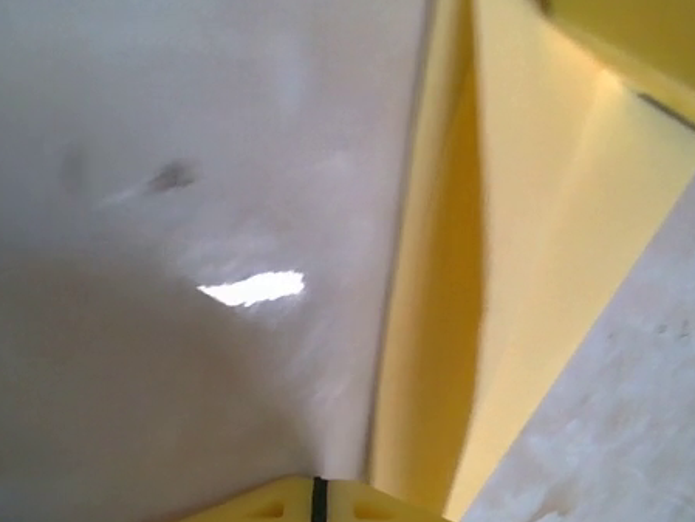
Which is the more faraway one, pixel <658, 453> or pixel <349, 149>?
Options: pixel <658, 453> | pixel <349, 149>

pixel <658, 453>

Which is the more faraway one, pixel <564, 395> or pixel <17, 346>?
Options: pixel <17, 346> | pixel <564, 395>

pixel <564, 395>

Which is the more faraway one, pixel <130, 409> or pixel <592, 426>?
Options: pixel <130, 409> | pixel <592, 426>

pixel <592, 426>

